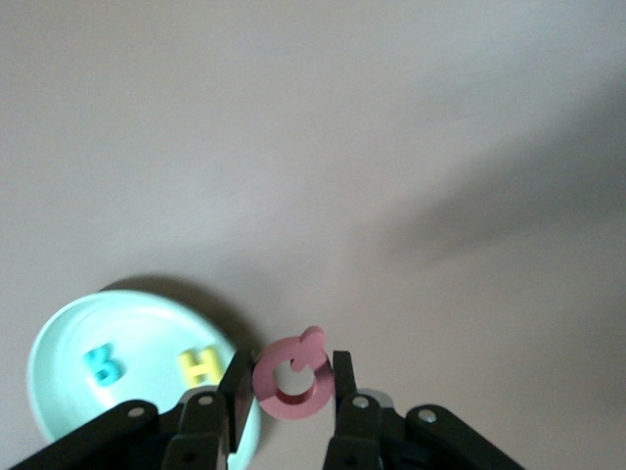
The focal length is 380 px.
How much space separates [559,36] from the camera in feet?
0.774

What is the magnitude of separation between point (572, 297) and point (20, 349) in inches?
18.43

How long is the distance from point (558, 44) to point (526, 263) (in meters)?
0.144

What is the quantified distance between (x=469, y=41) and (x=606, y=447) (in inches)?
12.54

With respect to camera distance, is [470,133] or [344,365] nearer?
[344,365]

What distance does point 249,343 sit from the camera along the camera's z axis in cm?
31.2

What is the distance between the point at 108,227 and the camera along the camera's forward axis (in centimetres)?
30.7

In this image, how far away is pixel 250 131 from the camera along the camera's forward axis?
27.5cm

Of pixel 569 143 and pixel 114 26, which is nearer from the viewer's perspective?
pixel 569 143

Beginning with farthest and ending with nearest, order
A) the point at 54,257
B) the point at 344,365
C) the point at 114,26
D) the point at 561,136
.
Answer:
1. the point at 54,257
2. the point at 114,26
3. the point at 561,136
4. the point at 344,365

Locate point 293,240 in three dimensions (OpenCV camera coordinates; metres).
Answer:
(-0.017, 0.001, 0.289)

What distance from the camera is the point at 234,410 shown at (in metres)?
0.125

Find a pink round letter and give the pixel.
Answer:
(292, 376)

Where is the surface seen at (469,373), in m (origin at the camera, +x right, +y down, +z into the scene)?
(0.120, 0.104, 0.293)

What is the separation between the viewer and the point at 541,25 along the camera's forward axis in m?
0.236

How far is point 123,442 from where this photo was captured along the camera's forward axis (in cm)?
9.8

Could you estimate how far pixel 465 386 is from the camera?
29.6 cm

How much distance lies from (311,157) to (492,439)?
26.5 cm
